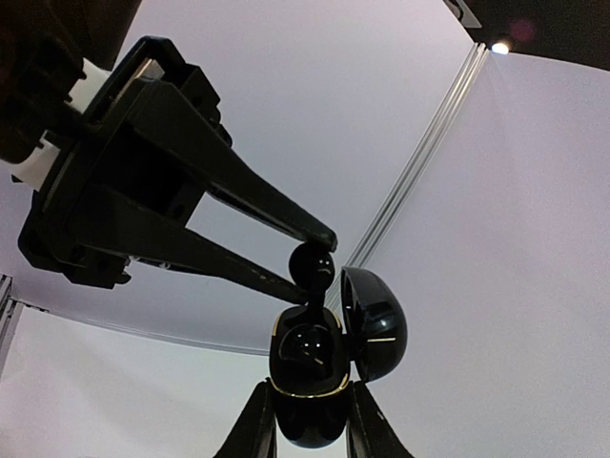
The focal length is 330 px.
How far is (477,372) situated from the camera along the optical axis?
1.624 feet

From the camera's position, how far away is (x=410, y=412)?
22.31 inches

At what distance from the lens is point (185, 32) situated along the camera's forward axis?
42.5 centimetres

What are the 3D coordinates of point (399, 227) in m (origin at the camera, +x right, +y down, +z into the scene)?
(0.221, -0.001, 0.749)

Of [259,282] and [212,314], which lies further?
[212,314]

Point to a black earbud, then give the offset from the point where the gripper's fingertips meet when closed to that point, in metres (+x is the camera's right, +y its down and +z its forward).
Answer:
(314, 262), offset (0.001, -0.042, 0.010)

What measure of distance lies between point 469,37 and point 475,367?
2.487 feet

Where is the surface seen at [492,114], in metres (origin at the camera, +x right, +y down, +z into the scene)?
(0.421, -0.258, 0.625)

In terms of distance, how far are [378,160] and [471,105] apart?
0.908ft

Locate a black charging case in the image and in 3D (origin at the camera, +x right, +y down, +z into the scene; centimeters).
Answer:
[307,381], at (0.0, 3.9, 7.6)

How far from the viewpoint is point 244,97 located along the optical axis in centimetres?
52.0

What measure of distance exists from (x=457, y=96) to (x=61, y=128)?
0.82 m

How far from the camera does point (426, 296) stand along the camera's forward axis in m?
0.64

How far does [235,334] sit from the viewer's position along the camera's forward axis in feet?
2.46

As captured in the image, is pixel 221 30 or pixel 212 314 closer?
pixel 221 30

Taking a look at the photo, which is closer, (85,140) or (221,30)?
(85,140)

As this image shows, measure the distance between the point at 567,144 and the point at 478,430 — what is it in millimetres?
554

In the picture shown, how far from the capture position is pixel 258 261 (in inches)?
27.07

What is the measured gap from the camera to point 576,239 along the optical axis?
1.392 ft
